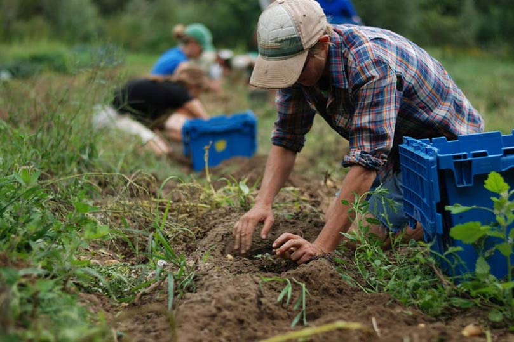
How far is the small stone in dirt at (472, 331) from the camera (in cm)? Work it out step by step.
Edges: (461, 332), (482, 330)
Physical span ≈ 7.6 cm
Span in pixels = √((482 - 461)² + (332 - 330)²) = 21 px
Focal length ≈ 630 px
Depth = focal length × physical span / span in pixels = 630 × 7.6 / 21 = 228.0 cm
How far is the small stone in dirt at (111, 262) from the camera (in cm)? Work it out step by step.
Edges: (104, 263), (119, 261)
Physical span ≈ 7.0 cm
Span in pixels = √((119 - 104)² + (263 - 261)²) = 15 px
Depth = focal length × physical span / span in pixels = 630 × 7.0 / 15 = 294.0 cm
